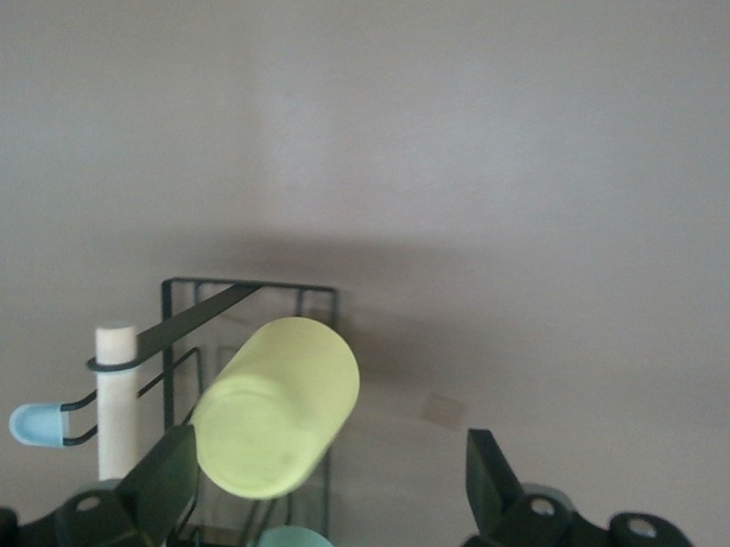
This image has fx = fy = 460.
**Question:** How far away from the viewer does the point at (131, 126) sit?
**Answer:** 33.9 cm.

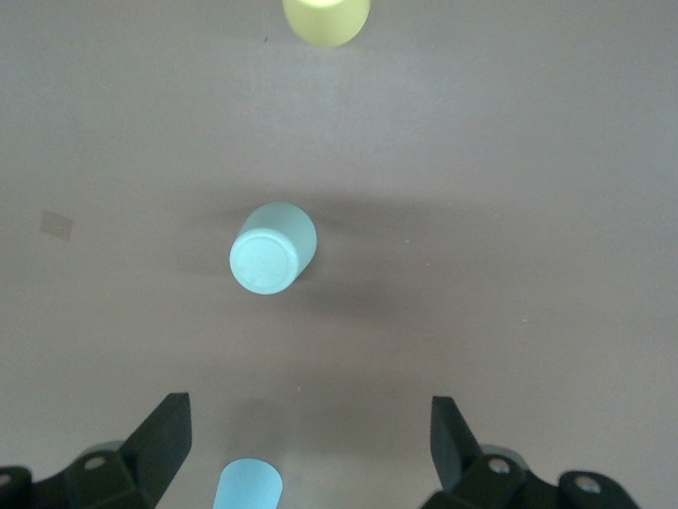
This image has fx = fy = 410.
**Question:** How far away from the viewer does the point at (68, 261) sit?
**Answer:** 42.1 cm.

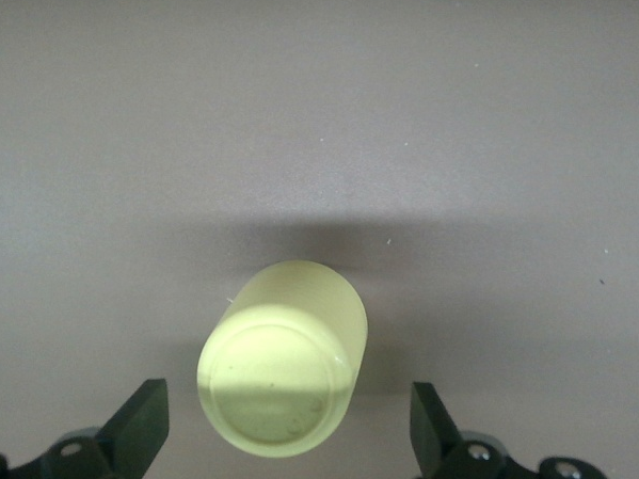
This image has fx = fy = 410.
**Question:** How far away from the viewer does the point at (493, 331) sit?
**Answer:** 22.0 cm.

